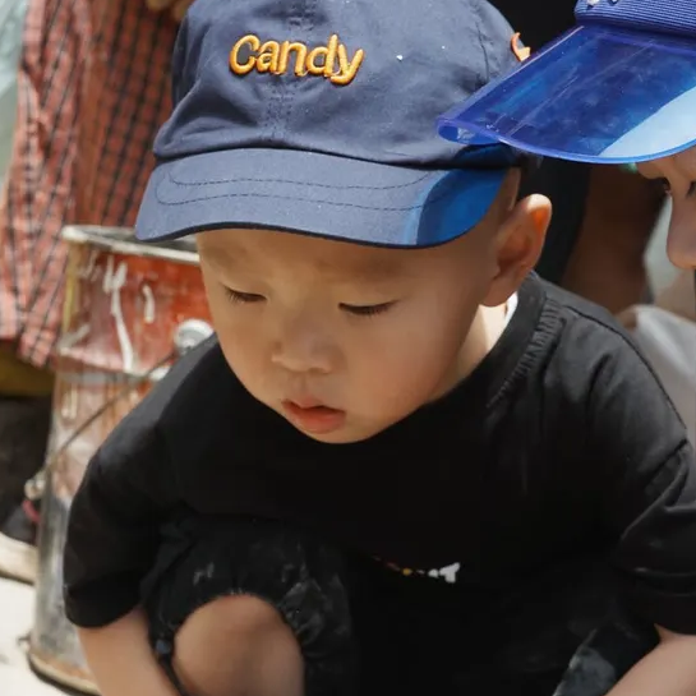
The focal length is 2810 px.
Estimate the camera's range to the metal bucket located at x=102, y=391. Reply in plain English.
The range from the camera to the metal bucket located at x=102, y=391 is 1.70 m.
